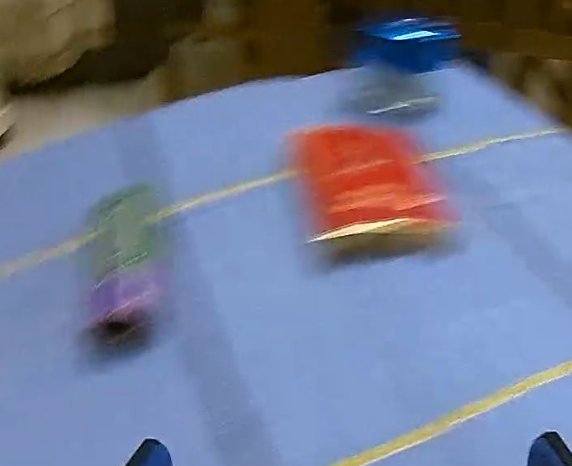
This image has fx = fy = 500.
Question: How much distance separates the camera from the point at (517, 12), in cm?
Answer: 65.8

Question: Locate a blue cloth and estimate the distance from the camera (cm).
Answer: (344, 401), 15.9 centimetres

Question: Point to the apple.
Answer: Can't see any apple

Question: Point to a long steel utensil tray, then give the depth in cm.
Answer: Not in this picture

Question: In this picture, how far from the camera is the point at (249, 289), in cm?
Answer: 20.2

